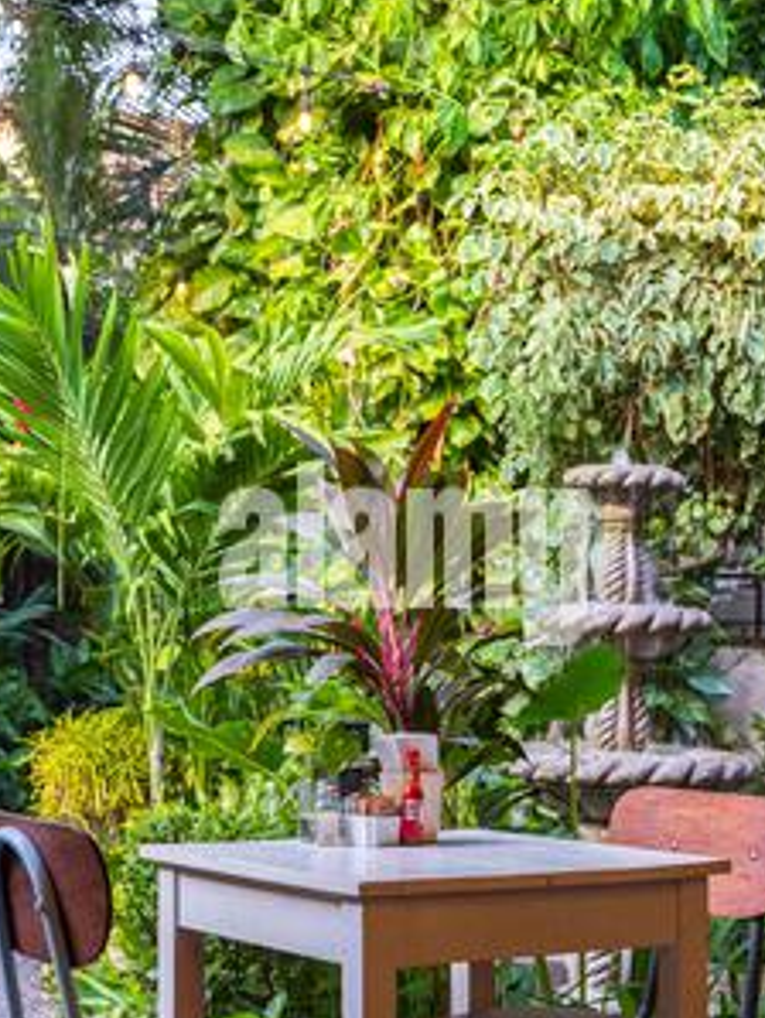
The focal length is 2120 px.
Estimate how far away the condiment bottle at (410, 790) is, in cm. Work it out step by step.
Edge pixels: (411, 748), (411, 843)
Real size ≈ 13.8 cm
Size in the image = 843 - 748 = 95 px
Depth = focal length * real size / size in the image = 2120 * 13.8 / 95 = 308.0 cm
